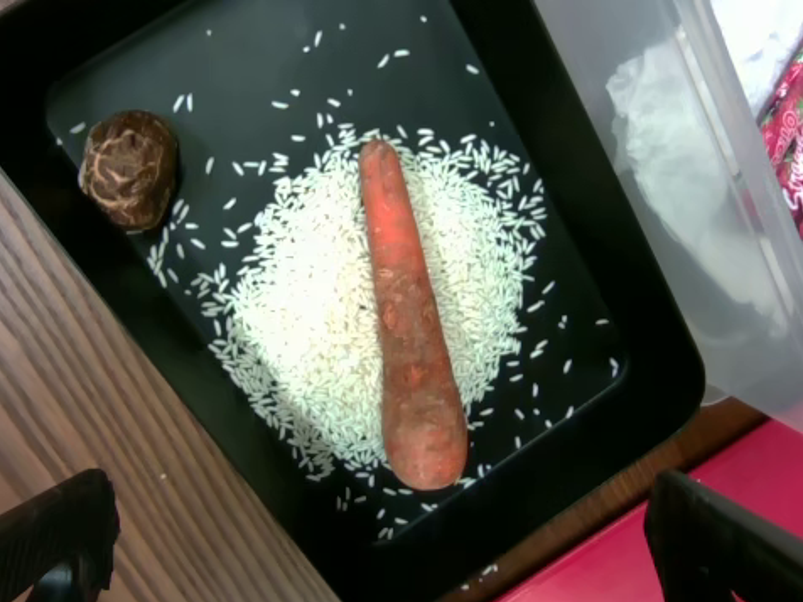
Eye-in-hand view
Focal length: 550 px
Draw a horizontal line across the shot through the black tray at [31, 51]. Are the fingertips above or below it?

below

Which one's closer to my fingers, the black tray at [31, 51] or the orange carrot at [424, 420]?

orange carrot

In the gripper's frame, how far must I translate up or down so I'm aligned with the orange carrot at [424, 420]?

6.7 cm down

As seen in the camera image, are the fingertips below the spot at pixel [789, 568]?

no

